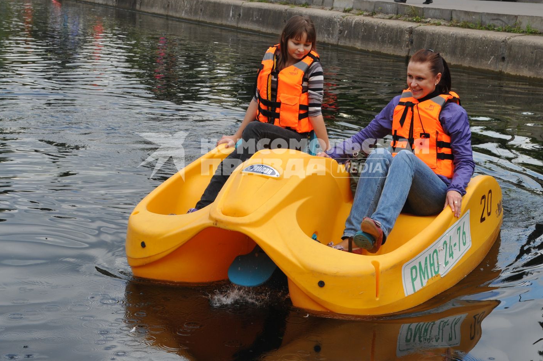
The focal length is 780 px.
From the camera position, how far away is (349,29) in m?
15.3

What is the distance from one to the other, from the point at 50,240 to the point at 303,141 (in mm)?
1648

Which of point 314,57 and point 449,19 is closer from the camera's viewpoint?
point 314,57

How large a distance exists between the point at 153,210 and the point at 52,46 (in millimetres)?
10955

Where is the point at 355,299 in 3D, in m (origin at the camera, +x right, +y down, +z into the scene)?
(0.40, 0.56, 3.68)

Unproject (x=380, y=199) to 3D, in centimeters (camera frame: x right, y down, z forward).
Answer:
(56, 10, 400)

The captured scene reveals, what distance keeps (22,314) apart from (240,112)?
5432mm

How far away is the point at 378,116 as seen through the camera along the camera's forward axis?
471 cm

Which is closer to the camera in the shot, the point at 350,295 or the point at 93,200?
the point at 350,295

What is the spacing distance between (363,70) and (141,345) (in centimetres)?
948

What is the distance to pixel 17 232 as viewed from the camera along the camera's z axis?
4815mm

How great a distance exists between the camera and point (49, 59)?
42.1ft

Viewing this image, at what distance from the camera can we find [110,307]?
383 cm

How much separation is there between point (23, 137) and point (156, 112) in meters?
1.82

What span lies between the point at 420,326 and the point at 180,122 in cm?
492

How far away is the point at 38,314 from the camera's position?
3701mm

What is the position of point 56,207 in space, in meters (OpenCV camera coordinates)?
(-1.45, 0.18, 5.29)

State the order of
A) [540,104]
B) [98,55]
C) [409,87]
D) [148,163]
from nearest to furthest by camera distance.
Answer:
[409,87] < [148,163] < [540,104] < [98,55]

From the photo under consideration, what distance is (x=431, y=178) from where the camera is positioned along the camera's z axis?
4.21 m

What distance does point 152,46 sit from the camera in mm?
15061

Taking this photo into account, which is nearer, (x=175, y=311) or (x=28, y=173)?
(x=175, y=311)

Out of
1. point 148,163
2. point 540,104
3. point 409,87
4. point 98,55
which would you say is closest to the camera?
point 409,87

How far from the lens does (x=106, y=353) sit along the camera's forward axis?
3.35 m
